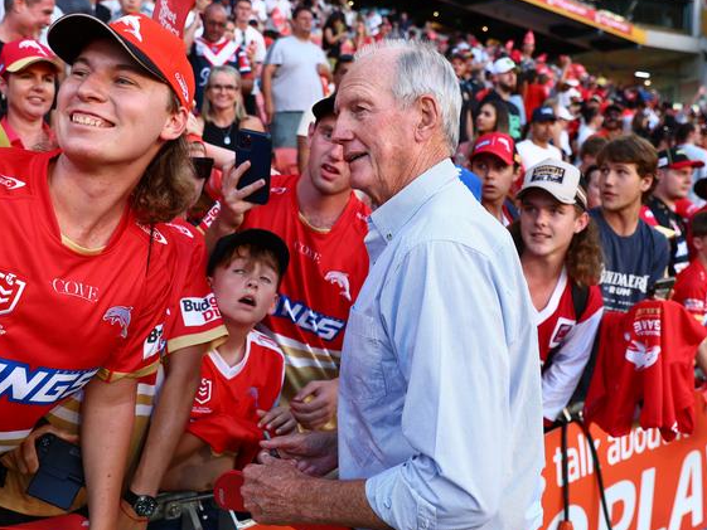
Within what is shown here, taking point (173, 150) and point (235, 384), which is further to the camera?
point (235, 384)

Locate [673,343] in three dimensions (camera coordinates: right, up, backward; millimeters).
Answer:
(1556, -380, -3822)

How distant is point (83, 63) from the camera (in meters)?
2.02

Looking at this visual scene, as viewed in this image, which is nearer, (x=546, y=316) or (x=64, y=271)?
(x=64, y=271)

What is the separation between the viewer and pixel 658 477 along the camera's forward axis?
4381 millimetres

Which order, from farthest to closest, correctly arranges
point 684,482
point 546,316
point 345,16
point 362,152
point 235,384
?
point 345,16 → point 684,482 → point 546,316 → point 235,384 → point 362,152

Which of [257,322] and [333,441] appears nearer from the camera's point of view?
[333,441]

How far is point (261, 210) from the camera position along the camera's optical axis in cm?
344

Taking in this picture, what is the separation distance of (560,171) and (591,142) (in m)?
4.17

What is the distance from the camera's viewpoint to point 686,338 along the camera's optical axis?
3.89 m

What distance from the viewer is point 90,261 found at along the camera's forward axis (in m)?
1.98

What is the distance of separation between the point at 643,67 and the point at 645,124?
32.7 meters

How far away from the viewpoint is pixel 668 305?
12.6 feet

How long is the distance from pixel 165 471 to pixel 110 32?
54.6 inches

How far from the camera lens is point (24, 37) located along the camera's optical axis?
4745 millimetres

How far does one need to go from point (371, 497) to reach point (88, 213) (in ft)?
3.33

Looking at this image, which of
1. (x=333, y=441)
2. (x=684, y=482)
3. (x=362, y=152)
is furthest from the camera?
(x=684, y=482)

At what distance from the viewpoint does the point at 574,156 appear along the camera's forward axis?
14674 mm

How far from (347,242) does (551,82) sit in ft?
53.7

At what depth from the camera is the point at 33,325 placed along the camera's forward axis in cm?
189

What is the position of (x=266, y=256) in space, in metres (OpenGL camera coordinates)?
(-0.35, 0.03, -3.09)

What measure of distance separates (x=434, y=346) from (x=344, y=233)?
1838 mm

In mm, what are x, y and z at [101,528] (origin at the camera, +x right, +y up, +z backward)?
(-679, -709, -2081)
